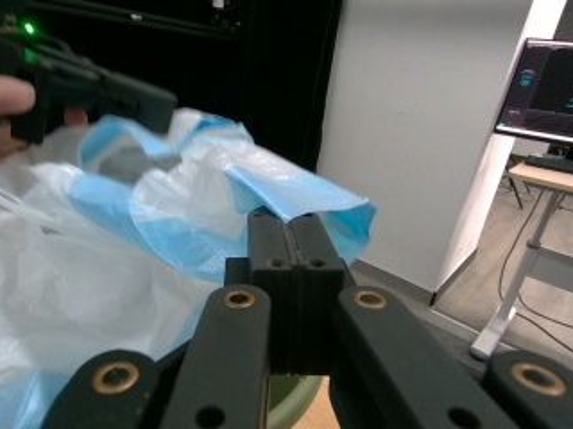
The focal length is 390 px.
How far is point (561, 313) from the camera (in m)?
1.87
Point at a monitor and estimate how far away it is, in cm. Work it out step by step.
Location: (564, 102)
Edges: (560, 146), (566, 41)
Size in the image = sqrt((566 - 560)**2 + (146 - 41)**2) = 105 px
Real size ~ 37.6 cm
Depth = focal length * real size / size in the image = 390 * 37.6 / 105 = 139.7 cm
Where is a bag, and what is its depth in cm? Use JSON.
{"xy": [86, 226], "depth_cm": 15.7}
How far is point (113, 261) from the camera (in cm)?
15.2
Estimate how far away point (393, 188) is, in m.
1.82
